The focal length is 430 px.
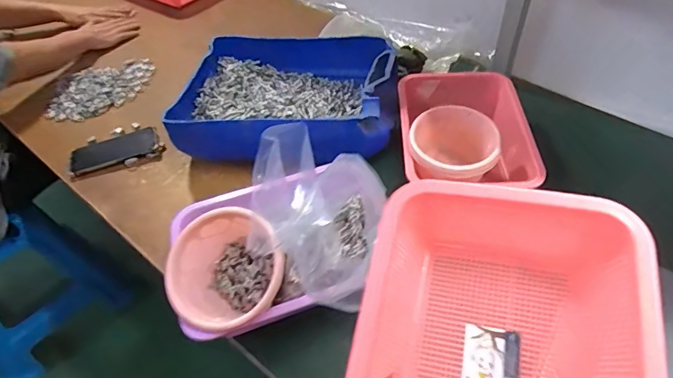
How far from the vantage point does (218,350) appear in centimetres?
134.8

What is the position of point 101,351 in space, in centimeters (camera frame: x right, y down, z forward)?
(-68.0, 47.1, 133.0)

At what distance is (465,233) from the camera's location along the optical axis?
0.38m

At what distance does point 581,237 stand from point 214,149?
0.67 metres

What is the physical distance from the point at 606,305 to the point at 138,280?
1342 millimetres

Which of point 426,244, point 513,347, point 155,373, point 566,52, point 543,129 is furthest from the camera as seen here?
point 155,373

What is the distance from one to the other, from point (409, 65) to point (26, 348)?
1287 millimetres

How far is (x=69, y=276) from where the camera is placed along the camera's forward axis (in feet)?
4.60

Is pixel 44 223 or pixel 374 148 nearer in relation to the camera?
pixel 374 148

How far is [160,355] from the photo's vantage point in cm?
133.7

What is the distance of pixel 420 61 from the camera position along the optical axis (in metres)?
0.99

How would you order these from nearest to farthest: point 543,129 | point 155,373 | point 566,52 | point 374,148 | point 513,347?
1. point 513,347
2. point 374,148
3. point 566,52
4. point 543,129
5. point 155,373

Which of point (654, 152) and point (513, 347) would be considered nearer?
point (513, 347)

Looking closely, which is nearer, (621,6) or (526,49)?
(621,6)

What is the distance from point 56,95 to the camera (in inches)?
38.73

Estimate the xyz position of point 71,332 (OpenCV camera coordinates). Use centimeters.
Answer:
(-77.7, 42.1, 135.4)

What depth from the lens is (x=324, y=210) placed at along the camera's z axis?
19.41 inches

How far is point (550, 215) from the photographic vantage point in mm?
333

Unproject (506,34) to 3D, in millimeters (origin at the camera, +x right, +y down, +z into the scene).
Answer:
(368, -332, 900)

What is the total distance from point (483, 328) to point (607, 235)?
124 mm

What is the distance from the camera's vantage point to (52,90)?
0.98 meters

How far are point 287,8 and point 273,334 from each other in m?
0.95

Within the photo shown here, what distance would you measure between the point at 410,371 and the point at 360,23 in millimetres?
978
